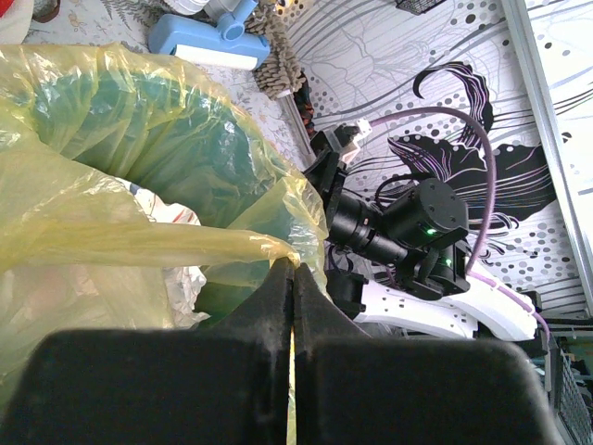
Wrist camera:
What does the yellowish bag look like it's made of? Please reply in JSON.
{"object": "yellowish bag", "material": "thin translucent plastic"}
Check the photo: how much farther is the spot at [534, 138] than the trash bag at [111, 232] (inches)? Leave out the unit.
19.3
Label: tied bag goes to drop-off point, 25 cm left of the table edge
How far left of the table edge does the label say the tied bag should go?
The label says it should go 25 cm left of the table edge.
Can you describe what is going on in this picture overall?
A dark gripper at the bottom of the view is pinching part of a translucent yellow-green bag that has some crumpled material inside. To the right, a black and white robot arm with a purple cable stands in front of a white surface patterned with dots and black floral shapes. A blue object and some other household items sit near the top left.
What's the depth of the spot at [201, 95] in this frame (inches)? Leave out the unit.
9.1
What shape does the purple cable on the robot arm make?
It bends in a smooth, curved arch.
